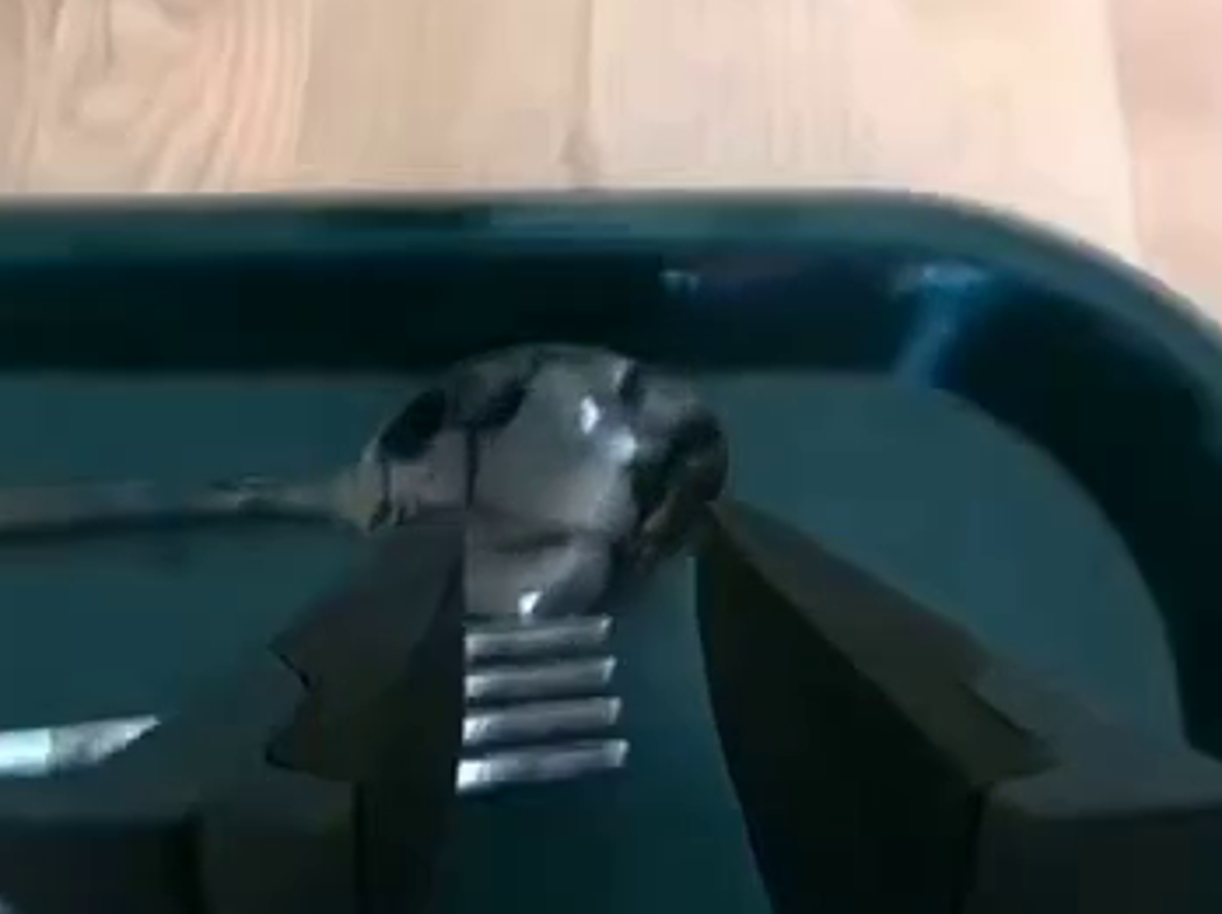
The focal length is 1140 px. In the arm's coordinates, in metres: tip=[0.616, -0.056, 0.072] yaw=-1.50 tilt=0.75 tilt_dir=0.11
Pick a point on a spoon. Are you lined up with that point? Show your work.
Spoon: at (558, 439)
Spot straight below the gripper: (561, 620)
Offset right in the picture ≈ 0.000 m
Offset up in the picture ≈ 0.023 m
Picture right, in the arm's axes = (cos(yaw), sin(yaw)) = (cos(-1.50), sin(-1.50)) = (0.071, -0.997)
Picture up, in the arm's axes = (-sin(yaw), cos(yaw)) = (0.997, 0.071)
Move = offset right · picture right + offset up · picture up = 0.000 · (0.071, -0.997) + 0.023 · (0.997, 0.071) = (0.023, 0.002) m
Target = tip + move = (0.616, -0.056) + (0.023, 0.002) = (0.639, -0.054) m
Distance to move = √(0.023² + 0.002²) = 0.023 m
Lined up (within 0.02 m)? 0.023 ≥ 0.02, so no
